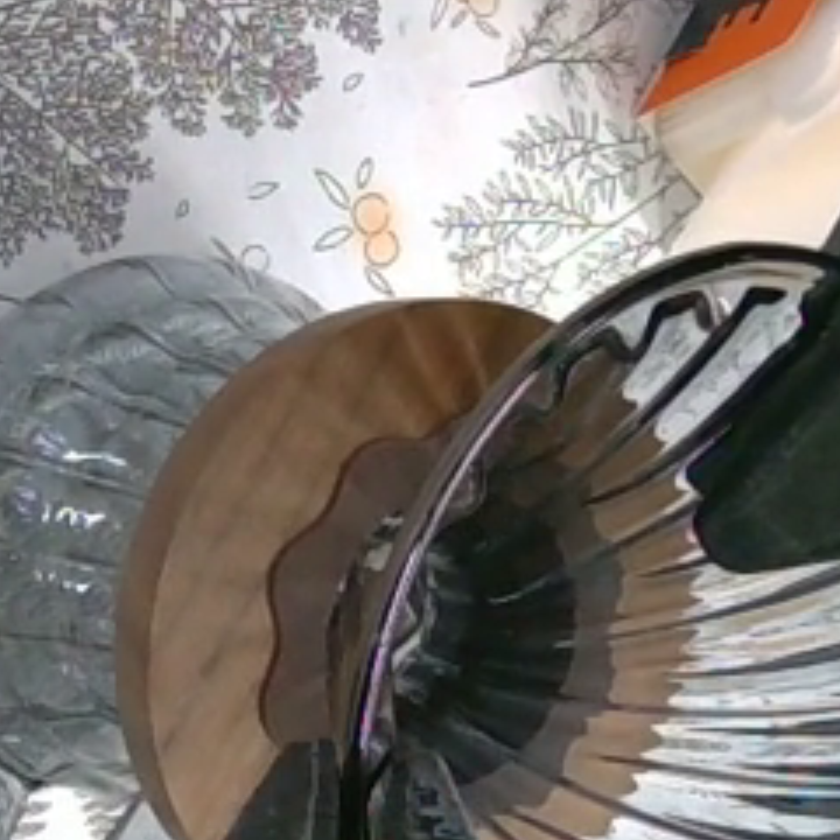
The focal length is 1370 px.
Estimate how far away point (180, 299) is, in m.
0.268
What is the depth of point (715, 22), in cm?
33.5
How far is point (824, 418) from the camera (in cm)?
16.2
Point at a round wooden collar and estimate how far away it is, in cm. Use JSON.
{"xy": [264, 512], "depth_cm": 18.4}
